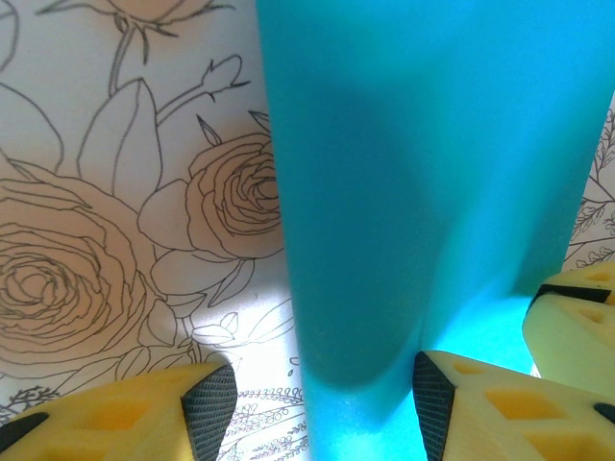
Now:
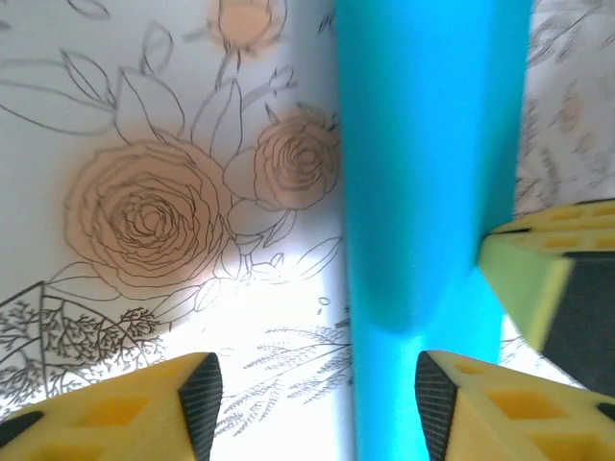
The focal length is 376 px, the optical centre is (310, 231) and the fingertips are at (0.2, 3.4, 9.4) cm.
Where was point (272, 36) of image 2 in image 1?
[199, 9]
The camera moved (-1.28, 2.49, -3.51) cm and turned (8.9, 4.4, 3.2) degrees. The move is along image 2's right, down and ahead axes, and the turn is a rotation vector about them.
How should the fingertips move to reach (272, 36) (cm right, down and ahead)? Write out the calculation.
Match in image 1: (199, 9)
Lens distortion: small
Without the rotation = (199, 9) rotated by (-8.9, -4.4, -3.2) degrees = (166, 84)
Parallax in x = 166 - 272 = -106 px
Pixels from centre = 166 - 310 = -144 px
Depth = (focal length * move right - pixels from centre * move ahead) / parallax = (376 * (-1.28) - (-144) * (-3.51)) / (-106) = (-481.28 - 505.44) / (-106) = -986.72 / (-106) = 9.3 cm
Right of the camera = (x - centre x) * depth / focal length = (272 - 310) * 9.3 / 376 = -0.9 cm
Down from the camera = (y - centre y) * depth / focal length = (36 - 231) * 9.3 / 376 = -4.8 cm
Offset = (right, down, depth) - fingertips = (-0.9, -4.8, 9.3) - (0.2, 3.4, 9.4) = (-1.1, -8.2, -0.1) cm
Between the fingers? no
